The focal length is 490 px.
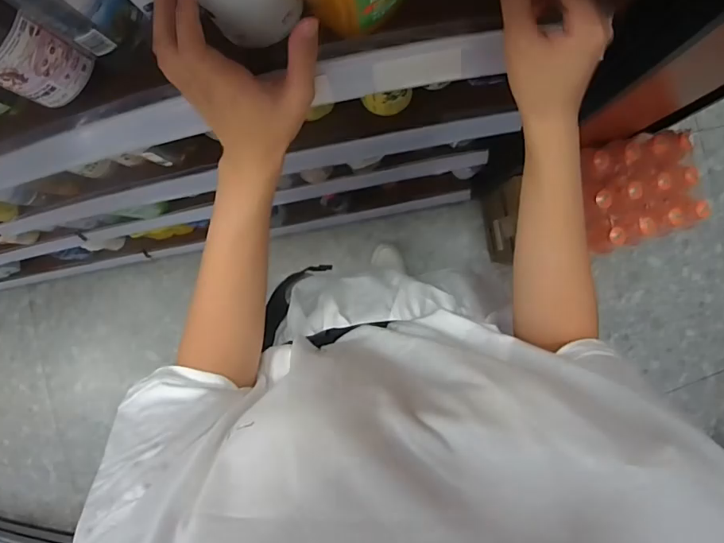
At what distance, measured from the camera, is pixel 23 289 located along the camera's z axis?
160.3 cm

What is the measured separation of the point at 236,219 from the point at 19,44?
20.4 cm

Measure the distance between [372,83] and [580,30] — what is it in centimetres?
15.9

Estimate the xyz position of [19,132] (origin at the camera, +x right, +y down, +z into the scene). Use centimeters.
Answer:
(-32.1, -12.3, 36.4)

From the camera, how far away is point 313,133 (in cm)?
60.6

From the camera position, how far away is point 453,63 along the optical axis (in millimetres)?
336

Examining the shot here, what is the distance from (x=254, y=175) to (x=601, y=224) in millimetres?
594

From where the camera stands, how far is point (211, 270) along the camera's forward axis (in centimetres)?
36.4

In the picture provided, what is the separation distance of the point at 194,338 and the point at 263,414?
0.140 m

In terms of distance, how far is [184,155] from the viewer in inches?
24.31

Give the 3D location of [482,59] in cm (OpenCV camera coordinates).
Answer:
(9.4, -15.7, 33.7)

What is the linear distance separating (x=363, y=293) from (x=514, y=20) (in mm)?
304

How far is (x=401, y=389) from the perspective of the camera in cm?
28.0

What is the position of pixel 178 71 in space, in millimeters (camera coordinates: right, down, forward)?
(-115, -124, 274)

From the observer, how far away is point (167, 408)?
34.2 centimetres

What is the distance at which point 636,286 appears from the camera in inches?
53.48

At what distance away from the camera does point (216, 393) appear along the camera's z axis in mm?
349
